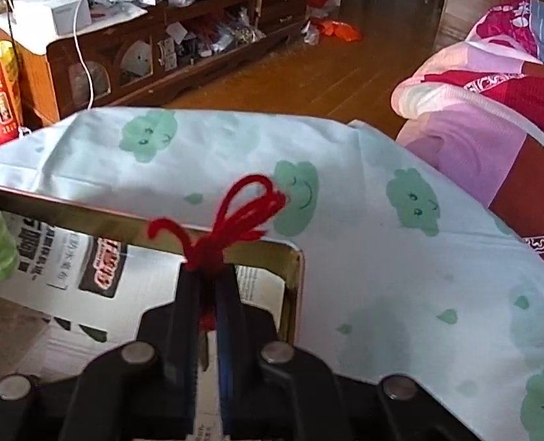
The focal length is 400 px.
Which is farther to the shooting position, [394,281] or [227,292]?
[394,281]

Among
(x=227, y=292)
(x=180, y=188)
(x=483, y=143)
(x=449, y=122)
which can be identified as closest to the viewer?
(x=227, y=292)

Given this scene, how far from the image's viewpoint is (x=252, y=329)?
0.093 metres

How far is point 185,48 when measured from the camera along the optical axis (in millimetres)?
1379

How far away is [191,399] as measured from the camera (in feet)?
0.235

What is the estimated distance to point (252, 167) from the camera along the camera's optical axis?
290mm

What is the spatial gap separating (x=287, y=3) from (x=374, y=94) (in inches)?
23.30

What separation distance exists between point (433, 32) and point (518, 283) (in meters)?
2.882

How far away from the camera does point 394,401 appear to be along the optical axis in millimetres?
71

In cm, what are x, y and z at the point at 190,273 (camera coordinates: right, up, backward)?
(-2.2, -1.5, -10.8)

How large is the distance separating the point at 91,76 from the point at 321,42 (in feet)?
4.502

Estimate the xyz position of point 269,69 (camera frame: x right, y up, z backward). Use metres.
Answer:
(0.003, 0.665, -1.682)

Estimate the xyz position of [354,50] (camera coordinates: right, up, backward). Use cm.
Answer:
(47.7, 90.0, -199.1)

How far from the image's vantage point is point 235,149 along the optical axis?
300 mm

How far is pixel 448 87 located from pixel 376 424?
1.922 feet

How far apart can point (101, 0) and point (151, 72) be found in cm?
32.1

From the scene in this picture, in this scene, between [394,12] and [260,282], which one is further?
[394,12]

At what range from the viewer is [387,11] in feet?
8.922

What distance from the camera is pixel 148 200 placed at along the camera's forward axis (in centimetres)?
25.8

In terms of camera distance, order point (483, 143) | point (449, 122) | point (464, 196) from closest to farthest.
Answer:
point (464, 196), point (483, 143), point (449, 122)

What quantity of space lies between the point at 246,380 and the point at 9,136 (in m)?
1.322

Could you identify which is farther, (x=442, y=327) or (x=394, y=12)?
(x=394, y=12)

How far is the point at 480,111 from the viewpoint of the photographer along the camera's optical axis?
1.591ft
